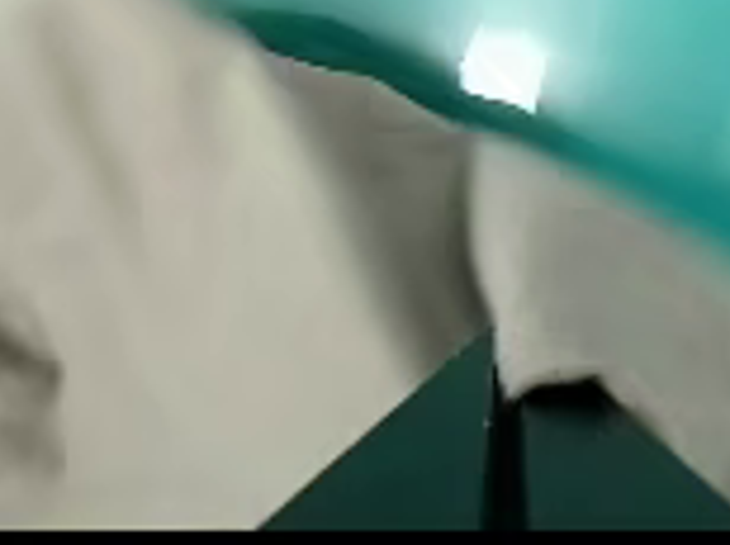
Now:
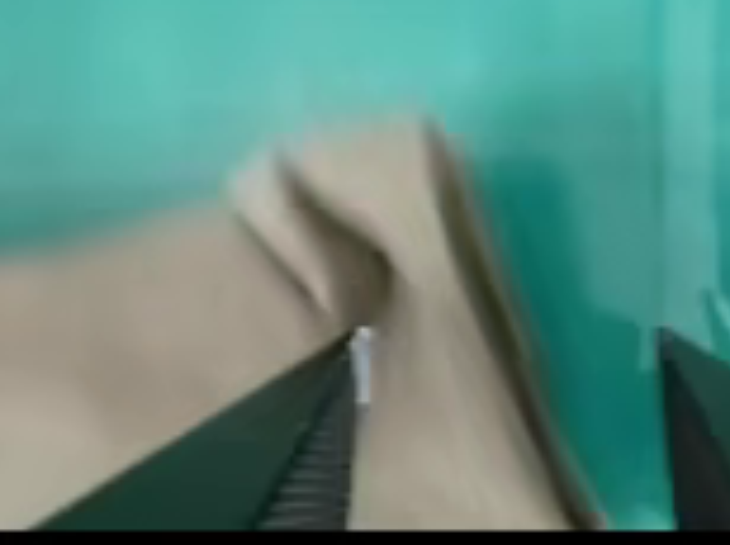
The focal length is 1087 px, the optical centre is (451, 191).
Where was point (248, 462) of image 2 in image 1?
on the gripper
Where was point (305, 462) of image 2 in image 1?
on the gripper
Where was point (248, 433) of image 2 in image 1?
on the gripper
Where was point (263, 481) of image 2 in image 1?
on the gripper
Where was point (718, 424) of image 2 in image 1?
on the gripper
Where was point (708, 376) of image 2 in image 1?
on the gripper
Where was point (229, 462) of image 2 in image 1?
on the gripper
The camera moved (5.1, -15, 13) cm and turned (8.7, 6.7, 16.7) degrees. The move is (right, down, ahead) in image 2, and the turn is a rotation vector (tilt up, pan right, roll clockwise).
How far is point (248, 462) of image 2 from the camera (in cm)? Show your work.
Match in image 1: it moves with the camera, so can't triangulate
Estimated depth: about 12.0 cm
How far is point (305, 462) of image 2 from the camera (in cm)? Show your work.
Match in image 1: it moves with the camera, so can't triangulate
Estimated depth: about 13.1 cm
